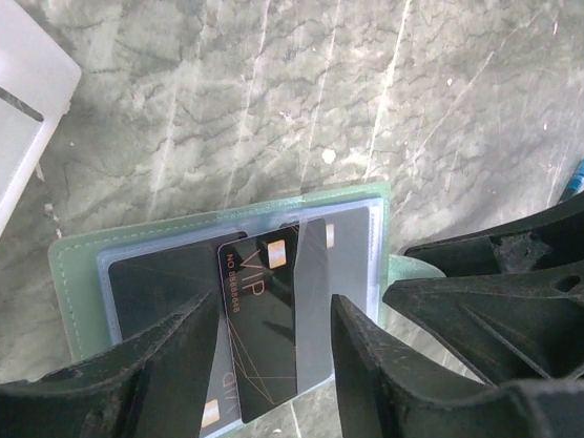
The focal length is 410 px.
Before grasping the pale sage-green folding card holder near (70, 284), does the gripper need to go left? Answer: Yes.
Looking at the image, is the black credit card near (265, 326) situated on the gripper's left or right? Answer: Left.
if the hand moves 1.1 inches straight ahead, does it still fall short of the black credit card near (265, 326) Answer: No.
